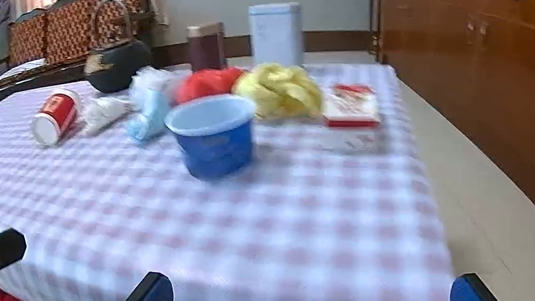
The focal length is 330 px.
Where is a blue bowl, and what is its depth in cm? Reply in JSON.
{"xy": [212, 129], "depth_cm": 25.8}
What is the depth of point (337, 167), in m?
0.30
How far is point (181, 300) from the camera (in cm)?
18.7
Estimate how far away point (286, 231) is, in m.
0.23
